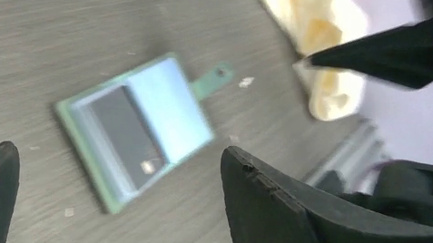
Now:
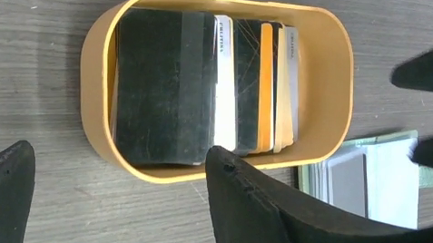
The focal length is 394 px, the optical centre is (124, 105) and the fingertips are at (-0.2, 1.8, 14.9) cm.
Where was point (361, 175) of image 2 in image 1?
[128, 105]
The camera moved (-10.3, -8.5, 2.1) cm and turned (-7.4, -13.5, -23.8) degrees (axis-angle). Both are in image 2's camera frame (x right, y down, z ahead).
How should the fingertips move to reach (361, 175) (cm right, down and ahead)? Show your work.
In image 1: (128, 105)
Lens distortion: small
Corrected for the turn = (128, 105) rotated by (7.4, 13.5, 23.8) degrees = (231, 76)
Disparity in x = 231 − 361 = -130 px
Pixels from centre = 231 − 124 = 107 px
Depth = (focal length × move right − pixels from centre × move ahead) / disparity = (394 × (-10.3) − 107 × 2.1) / (-130) = (-4058.2 − 224.7) / (-130) = -4282.9 / (-130) = 32.9 cm
Right of the camera ≈ 20.0 cm
Down from the camera ≈ 6.0 cm
From the fingertips = (right, down, depth) − fingertips = (20.0, 6.0, 32.9) − (-0.2, 1.8, 14.9) = (20.2, 4.2, 18.0) cm
Between the fingers? no
